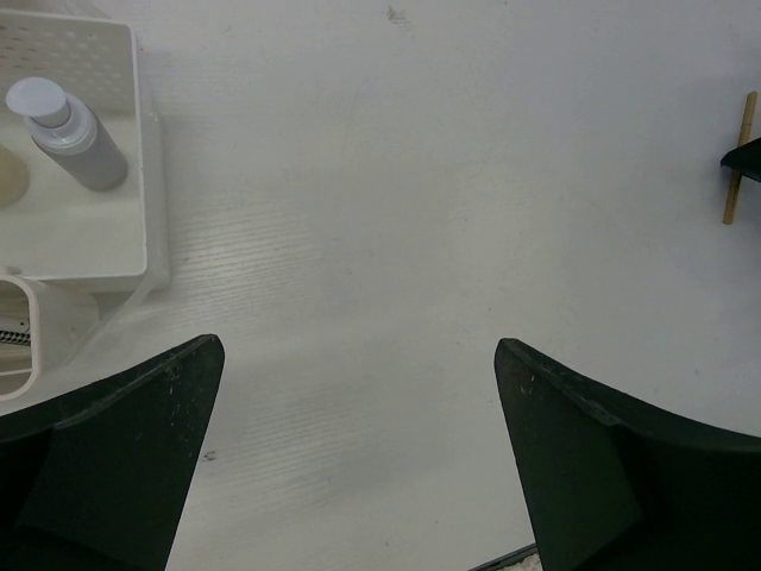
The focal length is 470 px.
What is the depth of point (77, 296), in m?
0.21
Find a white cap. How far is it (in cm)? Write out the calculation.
Position in the image: (38, 98)
Edge pixels: (32, 118), (50, 80)
Span in the image = sqrt((50 - 32)**2 + (118 - 80)**2) = 42 px
Real span ~ 1.8 cm
Distance = focal length * real span / span in the image = 470 * 1.8 / 42 = 20.1 cm
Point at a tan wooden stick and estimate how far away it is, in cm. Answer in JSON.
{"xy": [735, 183], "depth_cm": 47.0}
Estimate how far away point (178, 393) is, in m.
0.12
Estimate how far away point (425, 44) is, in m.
0.37
